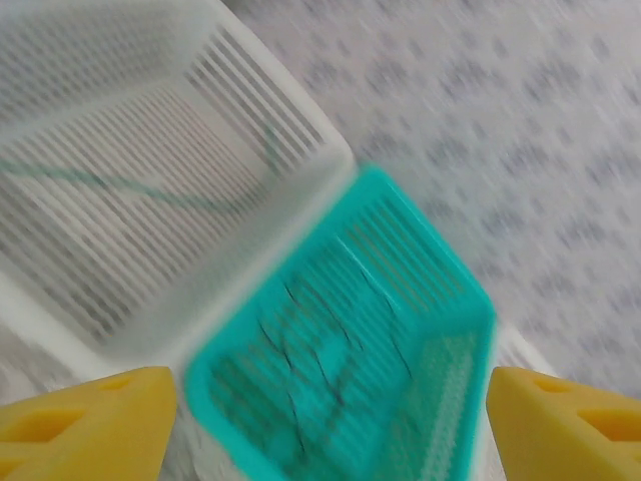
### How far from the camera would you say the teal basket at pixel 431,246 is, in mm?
501 mm

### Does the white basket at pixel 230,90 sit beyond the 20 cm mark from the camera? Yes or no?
yes

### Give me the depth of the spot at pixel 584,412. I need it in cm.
6.9 cm

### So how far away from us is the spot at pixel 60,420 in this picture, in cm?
7.2 cm

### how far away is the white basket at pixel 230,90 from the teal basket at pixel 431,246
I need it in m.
0.310 m

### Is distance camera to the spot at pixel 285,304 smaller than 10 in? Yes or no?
no

